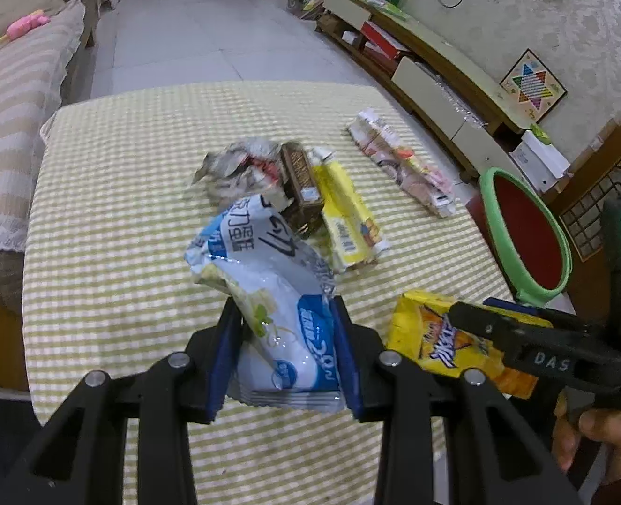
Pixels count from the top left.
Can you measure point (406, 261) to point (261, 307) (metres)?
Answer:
0.239
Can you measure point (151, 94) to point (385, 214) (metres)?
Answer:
0.349
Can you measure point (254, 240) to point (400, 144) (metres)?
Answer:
0.298
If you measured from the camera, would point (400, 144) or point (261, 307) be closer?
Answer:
point (261, 307)
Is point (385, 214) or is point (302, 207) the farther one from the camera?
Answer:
point (385, 214)
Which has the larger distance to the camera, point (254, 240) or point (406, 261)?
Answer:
point (406, 261)
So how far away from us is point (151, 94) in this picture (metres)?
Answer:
0.310
